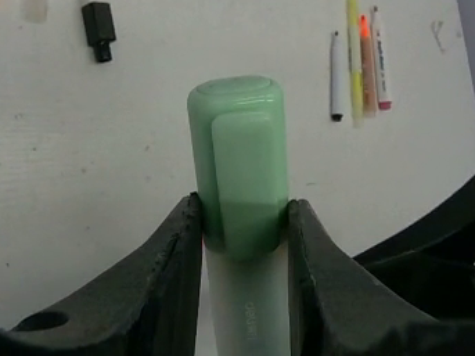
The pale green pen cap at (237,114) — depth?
approximately 12.5 cm
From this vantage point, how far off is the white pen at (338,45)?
approximately 50.9 cm
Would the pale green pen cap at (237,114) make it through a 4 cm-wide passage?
yes
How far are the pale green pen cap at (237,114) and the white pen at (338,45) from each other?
approximately 39.5 cm
